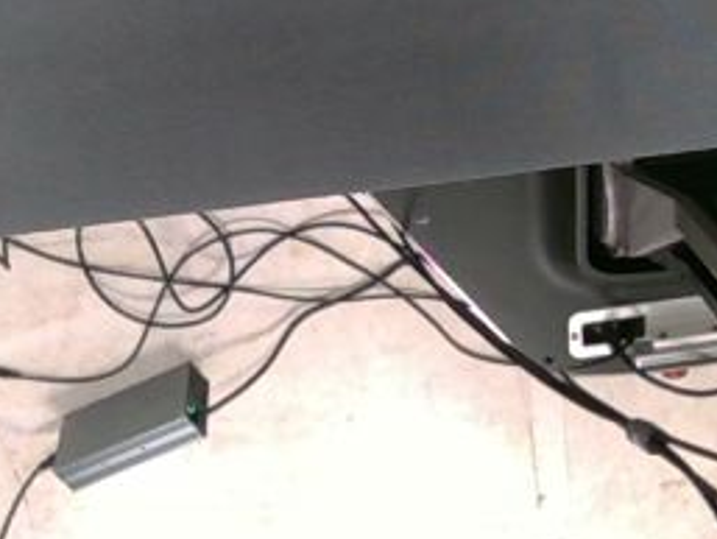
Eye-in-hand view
Next: overall length of the small grey box. (in m) Answer: 0.22 metres.
Would you mind estimating how wide the small grey box is? (in m) Answer: 0.09 metres.
